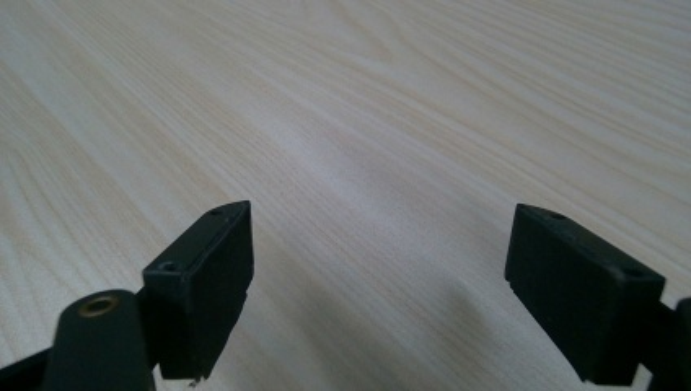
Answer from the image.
Question: Could you estimate how far point (x=520, y=155) is from the camera, in centimetres?
Answer: About 14.6 centimeters

Question: is point (x=572, y=30) more distant from the lens than point (x=204, y=157)
Yes or no?
Answer: Yes

Question: Distance of point (x=359, y=313) relative to point (x=36, y=289), in centimetres?
Answer: About 11.3 centimeters

Question: What's the as-the-crow-flies distance from point (x=572, y=30) to point (x=520, y=155), in centimetres?
Answer: About 9.2 centimeters

Question: Distance between point (x=31, y=188) and point (x=492, y=70) please
Give it in centimetres.
Answer: About 20.9 centimeters

Question: Is it point (x=492, y=70) or point (x=359, y=313) that's closer to the camera?
Answer: Point (x=359, y=313)

